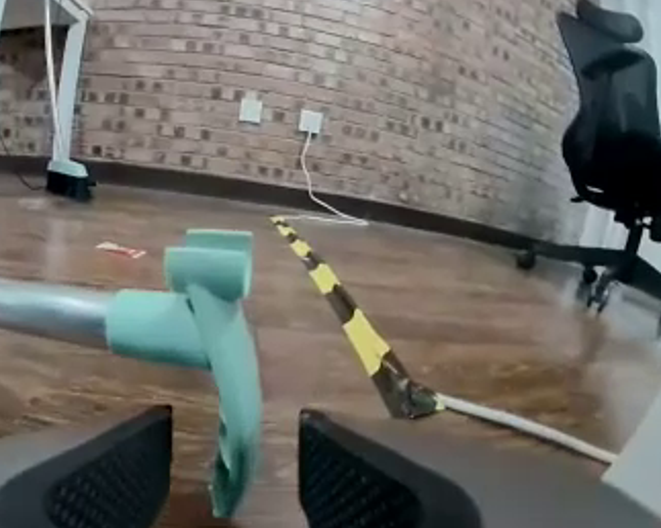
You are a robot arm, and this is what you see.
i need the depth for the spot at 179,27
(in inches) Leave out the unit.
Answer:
37
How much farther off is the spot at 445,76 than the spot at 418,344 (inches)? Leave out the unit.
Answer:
39
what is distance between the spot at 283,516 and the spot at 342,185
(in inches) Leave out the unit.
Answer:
51
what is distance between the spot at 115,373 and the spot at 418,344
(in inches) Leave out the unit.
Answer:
11
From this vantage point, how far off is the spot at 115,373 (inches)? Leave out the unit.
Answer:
7
